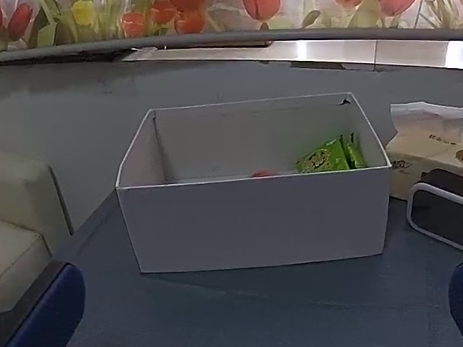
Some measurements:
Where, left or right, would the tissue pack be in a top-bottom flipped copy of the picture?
Right.
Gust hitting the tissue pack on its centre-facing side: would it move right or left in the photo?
Right.
